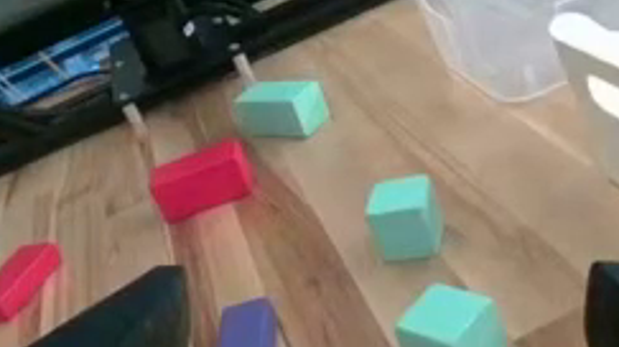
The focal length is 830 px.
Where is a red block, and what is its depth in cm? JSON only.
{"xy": [205, 179], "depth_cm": 53.2}
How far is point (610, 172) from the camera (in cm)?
41.1
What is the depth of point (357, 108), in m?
0.594
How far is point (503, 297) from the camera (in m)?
0.367
